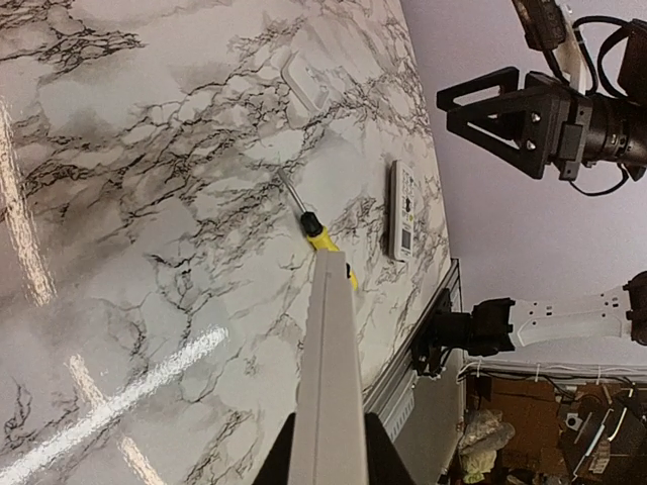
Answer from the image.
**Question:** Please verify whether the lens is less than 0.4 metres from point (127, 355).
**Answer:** Yes.

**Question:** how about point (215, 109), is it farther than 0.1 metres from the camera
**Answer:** Yes.

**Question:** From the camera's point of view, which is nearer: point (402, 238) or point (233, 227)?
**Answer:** Comparing how far point (402, 238) and point (233, 227) are from the camera, the nearer is point (233, 227).

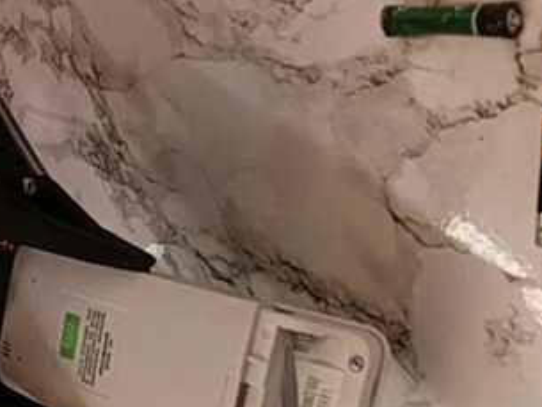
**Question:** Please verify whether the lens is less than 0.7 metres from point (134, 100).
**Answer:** Yes.

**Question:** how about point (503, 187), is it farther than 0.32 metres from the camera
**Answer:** No.

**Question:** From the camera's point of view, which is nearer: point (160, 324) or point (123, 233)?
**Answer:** Comparing how far point (160, 324) and point (123, 233) are from the camera, the nearer is point (160, 324).

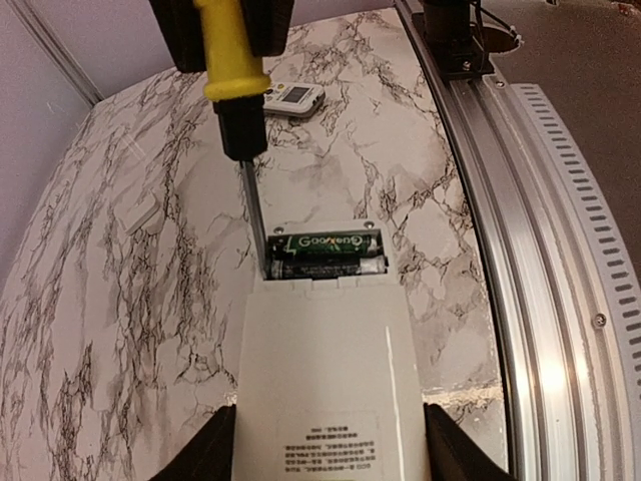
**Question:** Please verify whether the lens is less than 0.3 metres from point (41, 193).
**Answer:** No.

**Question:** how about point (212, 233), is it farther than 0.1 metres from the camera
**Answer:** Yes.

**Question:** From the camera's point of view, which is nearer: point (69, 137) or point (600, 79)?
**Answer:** Comparing how far point (69, 137) and point (600, 79) are from the camera, the nearer is point (600, 79).

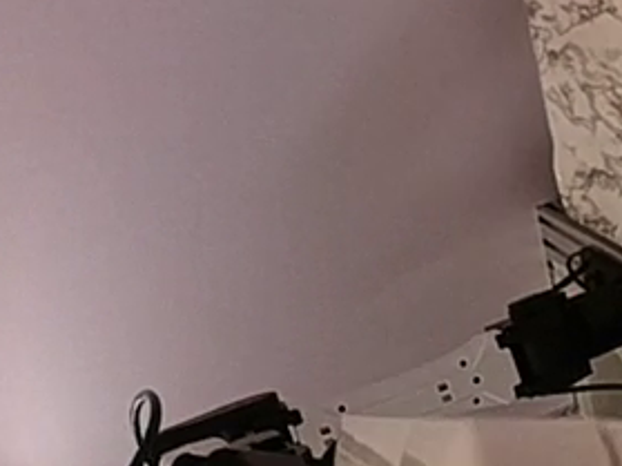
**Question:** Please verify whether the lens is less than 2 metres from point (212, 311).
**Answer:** Yes.

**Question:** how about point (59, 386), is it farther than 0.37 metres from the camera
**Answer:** Yes.

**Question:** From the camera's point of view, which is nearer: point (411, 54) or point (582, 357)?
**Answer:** Comparing how far point (411, 54) and point (582, 357) are from the camera, the nearer is point (582, 357).

